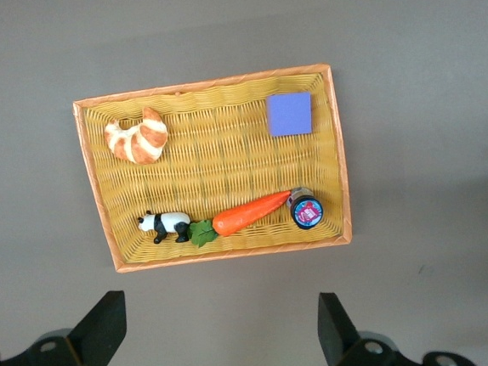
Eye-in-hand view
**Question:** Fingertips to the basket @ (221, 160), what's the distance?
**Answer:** 42.1 cm

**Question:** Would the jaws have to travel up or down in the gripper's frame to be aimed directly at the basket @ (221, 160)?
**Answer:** up

